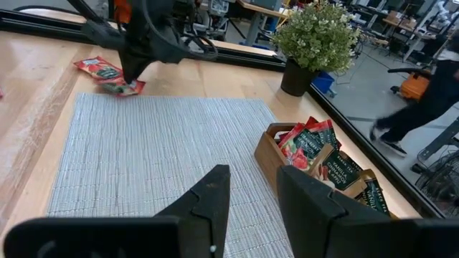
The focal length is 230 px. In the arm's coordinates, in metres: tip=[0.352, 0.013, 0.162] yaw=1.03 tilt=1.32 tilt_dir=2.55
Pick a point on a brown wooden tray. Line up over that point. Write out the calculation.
Brown wooden tray: pixel (271, 161)
Where the gripper would land: below the picture
Gap right in the picture ≈ 0.078 m
Gap up in the picture ≈ 0.168 m
Picture right, in the arm's axes = (cos(yaw), sin(yaw)) = (cos(1.03), sin(1.03)) = (0.515, 0.857)
Picture up, in the arm's axes = (-sin(yaw), cos(yaw)) = (-0.857, 0.515)
Move = gap right × picture right + gap up × picture up = 0.078 × (0.515, 0.857) + 0.168 × (-0.857, 0.515) = (-0.104, 0.153) m
Target = tip + move = (0.352, 0.013) + (-0.104, 0.153) = (0.248, 0.166) m
Length of the move = √((-0.104)² + 0.153²) = 0.185 m
Lined up before the move (within 0.02 m)? 0.185 ≥ 0.02, so no
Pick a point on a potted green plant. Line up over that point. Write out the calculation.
Potted green plant: pixel (315, 43)
Where the gripper would land: below the picture
Gap right in the picture ≈ 0.163 m
Gap up in the picture ≈ 0.410 m
Picture right, in the arm's axes = (cos(yaw), sin(yaw)) = (cos(1.03), sin(1.03)) = (0.515, 0.857)
Picture up, in the arm's axes = (-sin(yaw), cos(yaw)) = (-0.857, 0.515)
Move = gap right × picture right + gap up × picture up = 0.163 × (0.515, 0.857) + 0.410 × (-0.857, 0.515) = (-0.267, 0.351) m
Target = tip + move = (0.352, 0.013) + (-0.267, 0.351) = (0.085, 0.364) m
Length of the move = √((-0.267)² + 0.351²) = 0.441 m
Lined up before the move (within 0.02 m)? 0.441 ≥ 0.02, so no
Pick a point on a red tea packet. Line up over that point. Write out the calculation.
Red tea packet: pixel (120, 87)
Where the gripper would land: below the picture
Gap right in the picture ≈ -0.186 m
Gap up in the picture ≈ 0.306 m
Picture right, in the arm's axes = (cos(yaw), sin(yaw)) = (cos(1.03), sin(1.03)) = (0.515, 0.857)
Picture up, in the arm's axes = (-sin(yaw), cos(yaw)) = (-0.857, 0.515)
Move = gap right × picture right + gap up × picture up = -0.186 × (0.515, 0.857) + 0.306 × (-0.857, 0.515) = (-0.358, -0.002) m
Target = tip + move = (0.352, 0.013) + (-0.358, -0.002) = (-0.006, 0.011) m
Length of the move = √((-0.358)² + (-0.002)²) = 0.358 m
Lined up before the move (within 0.02 m)? 0.358 ≥ 0.02, so no
